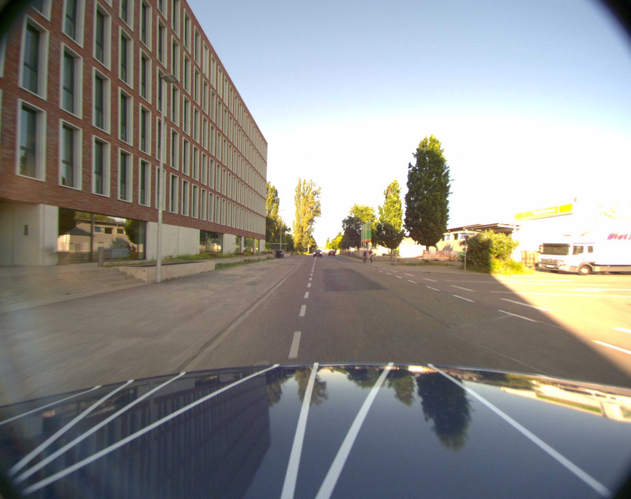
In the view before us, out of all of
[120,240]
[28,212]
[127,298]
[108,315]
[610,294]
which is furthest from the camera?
[120,240]

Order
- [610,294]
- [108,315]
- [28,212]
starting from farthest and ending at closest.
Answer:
1. [610,294]
2. [28,212]
3. [108,315]

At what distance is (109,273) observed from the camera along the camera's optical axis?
900cm

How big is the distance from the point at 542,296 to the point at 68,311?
16338mm

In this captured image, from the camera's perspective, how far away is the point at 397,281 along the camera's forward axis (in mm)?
12315

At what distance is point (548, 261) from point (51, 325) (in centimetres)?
2780

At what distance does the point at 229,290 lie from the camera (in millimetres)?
8817

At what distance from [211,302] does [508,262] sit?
21819 mm

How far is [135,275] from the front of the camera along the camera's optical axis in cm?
928

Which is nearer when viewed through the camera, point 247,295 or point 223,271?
point 247,295

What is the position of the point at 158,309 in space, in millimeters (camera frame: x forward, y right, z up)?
(6007, -4294, -1560)

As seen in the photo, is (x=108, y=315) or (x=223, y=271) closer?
(x=108, y=315)

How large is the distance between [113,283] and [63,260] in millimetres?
3821

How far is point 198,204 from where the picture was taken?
20226 millimetres

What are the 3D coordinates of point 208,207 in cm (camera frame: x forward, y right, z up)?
(2178, -1069, 432)

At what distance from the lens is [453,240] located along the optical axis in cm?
4844

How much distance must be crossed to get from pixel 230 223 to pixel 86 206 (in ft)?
52.0

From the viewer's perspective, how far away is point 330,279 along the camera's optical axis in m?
12.4

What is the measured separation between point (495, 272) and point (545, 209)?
20868 millimetres

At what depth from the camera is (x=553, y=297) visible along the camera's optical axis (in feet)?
30.5

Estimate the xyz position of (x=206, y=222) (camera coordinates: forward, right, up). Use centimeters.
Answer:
(2151, -1074, 286)

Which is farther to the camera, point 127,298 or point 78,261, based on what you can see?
point 78,261

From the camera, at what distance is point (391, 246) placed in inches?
1472
